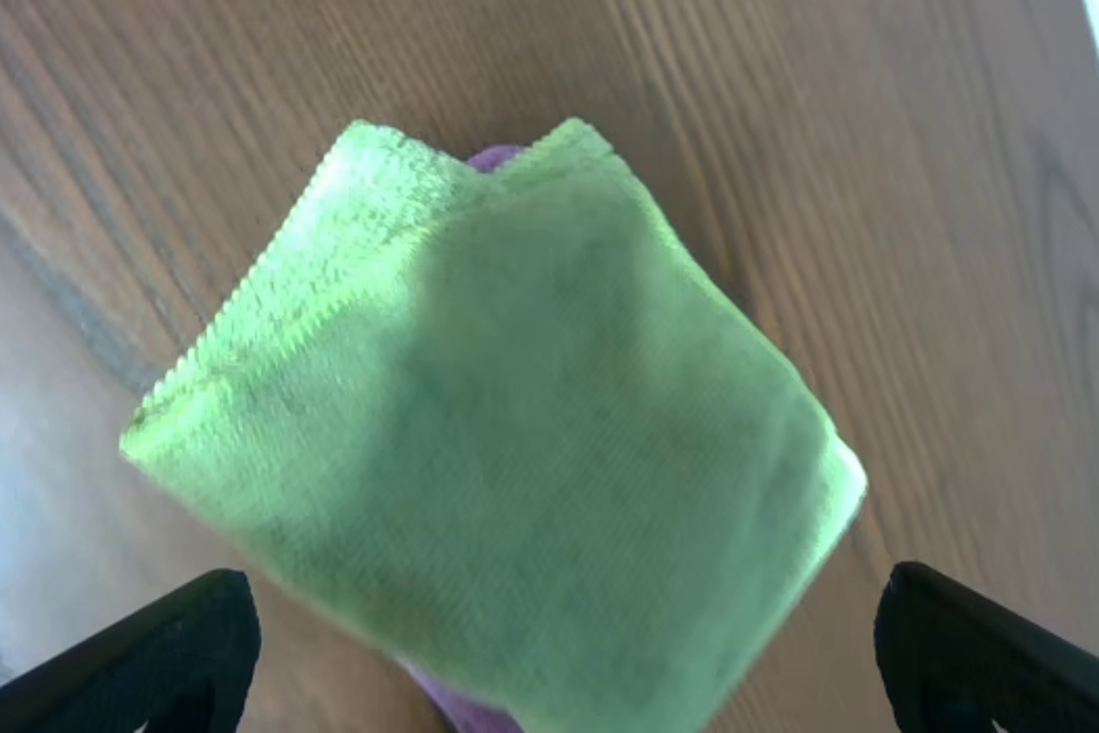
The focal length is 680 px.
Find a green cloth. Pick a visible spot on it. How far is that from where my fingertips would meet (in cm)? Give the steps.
Where the fingertips would meet: pixel (548, 599), depth ≈ 9.5 cm
Green cloth: pixel (481, 420), depth ≈ 14.4 cm
Forward = object depth − fingertip depth = 14.4 − 9.5 = 4.9 cm
Right of the fingertips ≈ -1.5 cm
Down from the fingertips ≈ -2.1 cm
Total distance = √(forward² + right² + down²) = √(4.9² + (-1.5)² + (-2.1)²) = 5.5 cm
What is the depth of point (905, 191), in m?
0.323
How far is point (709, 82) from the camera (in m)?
0.263
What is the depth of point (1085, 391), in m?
0.409
